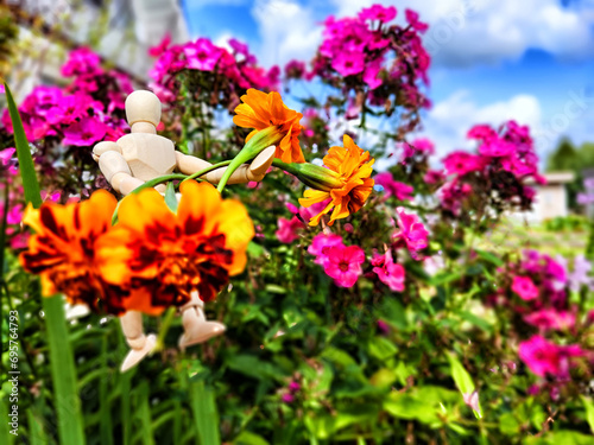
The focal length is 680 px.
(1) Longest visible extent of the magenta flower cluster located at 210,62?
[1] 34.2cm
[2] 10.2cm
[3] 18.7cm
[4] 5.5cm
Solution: [2]
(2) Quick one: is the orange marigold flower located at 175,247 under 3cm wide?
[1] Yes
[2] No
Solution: [2]
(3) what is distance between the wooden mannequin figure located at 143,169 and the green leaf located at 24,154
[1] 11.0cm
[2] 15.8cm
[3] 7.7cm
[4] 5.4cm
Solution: [4]
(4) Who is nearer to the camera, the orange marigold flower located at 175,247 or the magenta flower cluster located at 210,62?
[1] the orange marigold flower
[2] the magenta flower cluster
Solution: [1]
